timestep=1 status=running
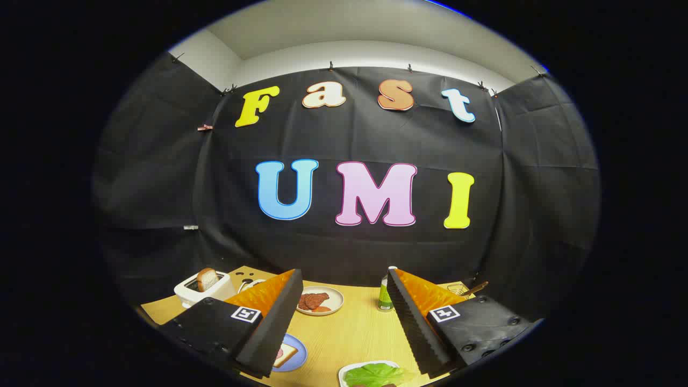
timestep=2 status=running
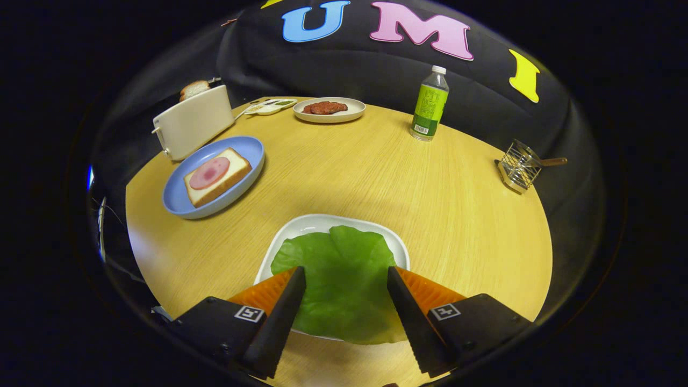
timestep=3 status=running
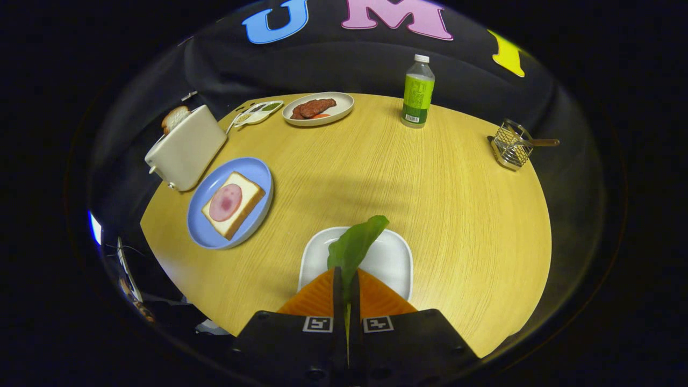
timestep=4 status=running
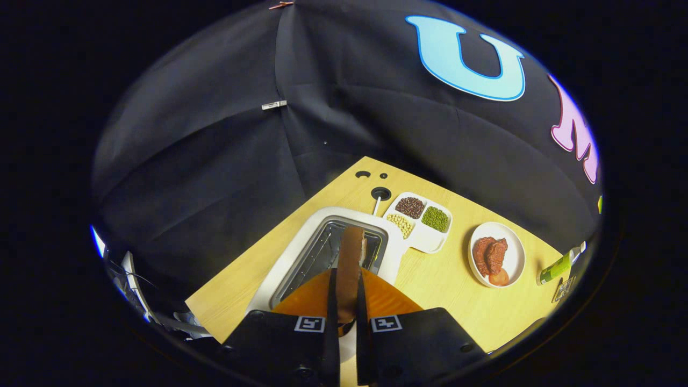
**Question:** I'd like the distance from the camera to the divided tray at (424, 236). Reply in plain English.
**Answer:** The divided tray at (424, 236) appears at a camera distance of 13.7 inches.

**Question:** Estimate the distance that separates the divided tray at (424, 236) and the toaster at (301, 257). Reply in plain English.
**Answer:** In the real scene, the divided tray at (424, 236) and the toaster at (301, 257) are separated by 10.8 inches, point to point.

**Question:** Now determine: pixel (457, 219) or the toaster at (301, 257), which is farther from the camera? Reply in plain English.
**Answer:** Of pixel (457, 219) and the toaster at (301, 257), the more distant from the viewpoint is pixel (457, 219).

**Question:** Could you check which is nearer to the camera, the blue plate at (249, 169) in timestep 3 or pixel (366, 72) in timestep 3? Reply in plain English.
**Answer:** Between the blue plate at (249, 169) in timestep 3 and pixel (366, 72) in timestep 3, the one closer to the camera is the blue plate at (249, 169) in timestep 3.

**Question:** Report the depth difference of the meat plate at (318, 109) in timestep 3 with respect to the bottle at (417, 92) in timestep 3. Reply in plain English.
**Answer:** Seen from the camera, the meat plate at (318, 109) in timestep 3 lies further off than the bottle at (417, 92) in timestep 3 by about 5.2 inches.

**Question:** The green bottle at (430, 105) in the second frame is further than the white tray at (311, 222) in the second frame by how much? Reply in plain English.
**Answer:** Relative to the white tray at (311, 222) in the second frame, the green bottle at (430, 105) in the second frame is further back by 3.6 inches.

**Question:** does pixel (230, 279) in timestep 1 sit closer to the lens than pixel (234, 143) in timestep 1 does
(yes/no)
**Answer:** Yes.

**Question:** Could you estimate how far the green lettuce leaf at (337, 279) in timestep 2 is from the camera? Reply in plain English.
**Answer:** The distance from the camera to the green lettuce leaf at (337, 279) in timestep 2 comes out to 5.7 inches.

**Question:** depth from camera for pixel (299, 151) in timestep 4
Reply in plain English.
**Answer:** Relative to the camera, pixel (299, 151) in timestep 4 sits at a depth of 30.4 inches.

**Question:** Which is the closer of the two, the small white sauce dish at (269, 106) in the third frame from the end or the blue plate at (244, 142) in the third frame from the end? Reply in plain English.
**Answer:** Depth-wise, of the small white sauce dish at (269, 106) in the third frame from the end and the blue plate at (244, 142) in the third frame from the end, the nearer is the blue plate.

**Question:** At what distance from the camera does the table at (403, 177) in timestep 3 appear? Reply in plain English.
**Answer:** In camera coordinates, the table at (403, 177) in timestep 3 has a depth of 11.2 inches.

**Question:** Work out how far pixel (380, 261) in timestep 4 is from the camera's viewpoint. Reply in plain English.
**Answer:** Along the camera's viewing axis, pixel (380, 261) in timestep 4 is 6.6 inches out.

